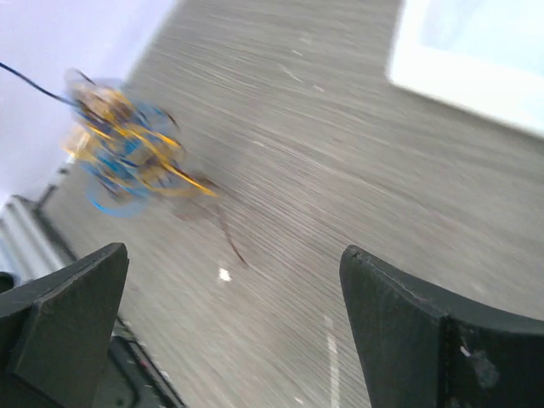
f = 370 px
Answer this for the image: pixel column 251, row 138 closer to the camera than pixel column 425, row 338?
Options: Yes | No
No
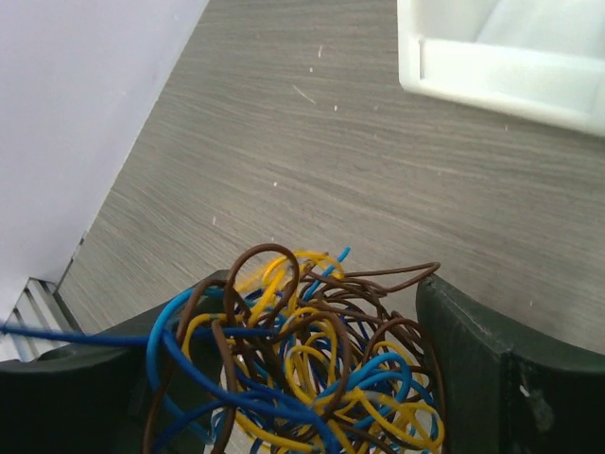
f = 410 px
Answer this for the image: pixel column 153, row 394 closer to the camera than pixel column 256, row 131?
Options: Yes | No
Yes
